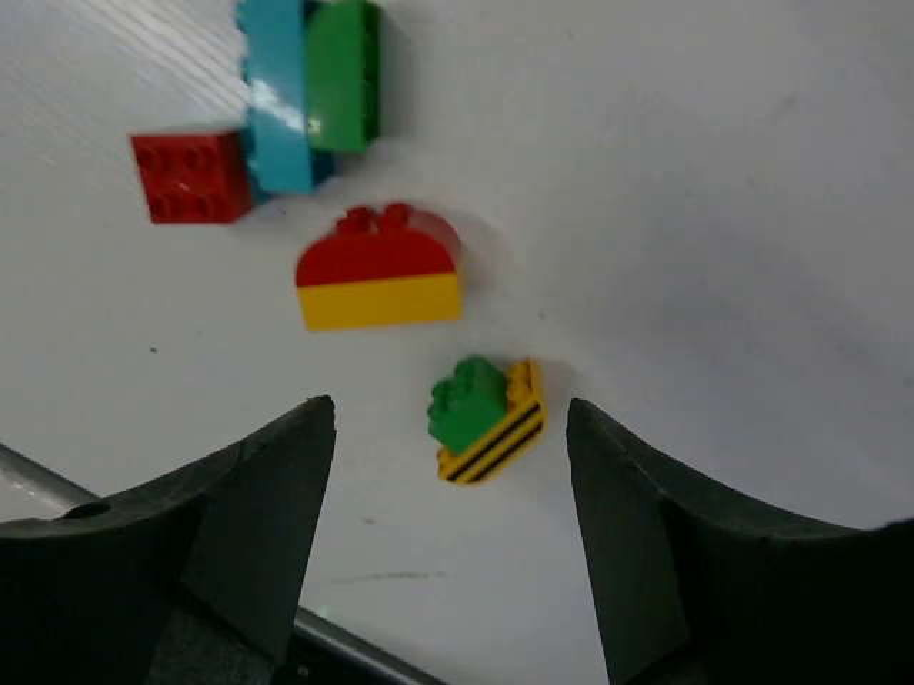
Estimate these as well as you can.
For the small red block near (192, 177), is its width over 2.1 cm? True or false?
true
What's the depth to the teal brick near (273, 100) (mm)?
185 mm
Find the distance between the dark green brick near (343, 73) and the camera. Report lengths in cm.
18.1 cm
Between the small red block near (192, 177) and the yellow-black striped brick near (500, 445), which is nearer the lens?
the small red block
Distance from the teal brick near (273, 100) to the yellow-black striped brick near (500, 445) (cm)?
16.0 cm
